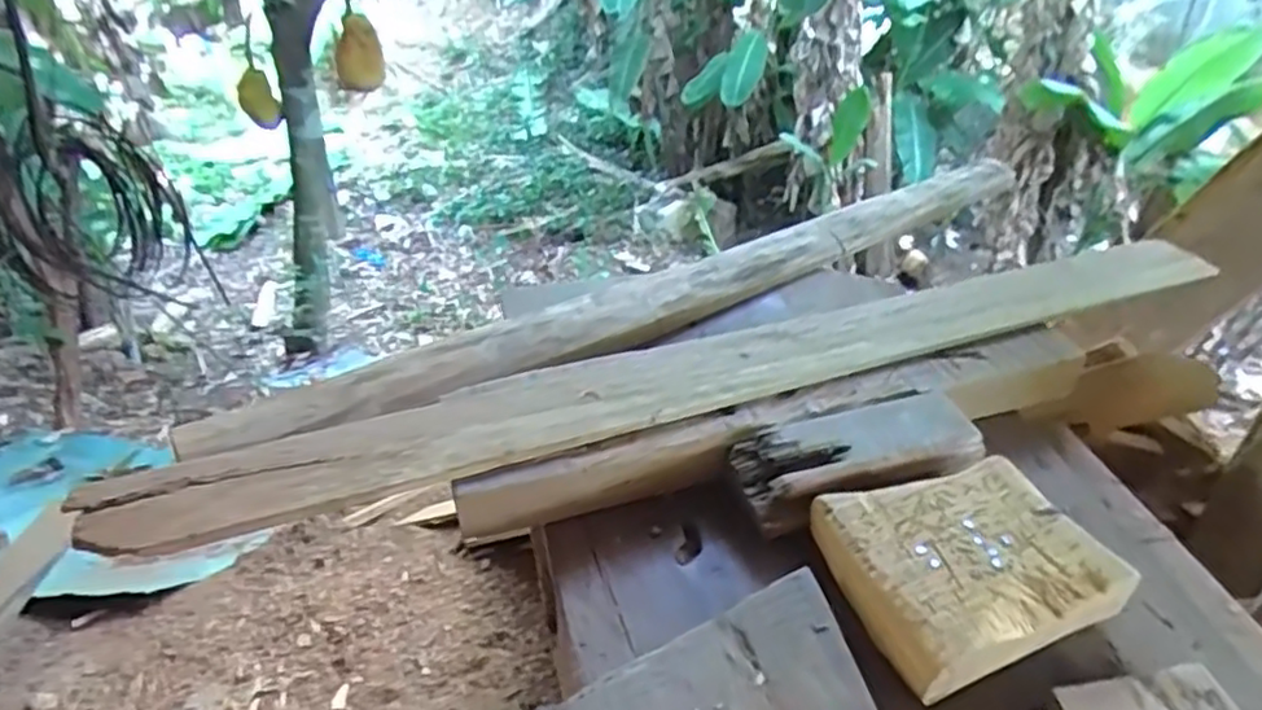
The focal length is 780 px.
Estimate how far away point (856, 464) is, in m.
0.484
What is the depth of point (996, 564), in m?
0.416
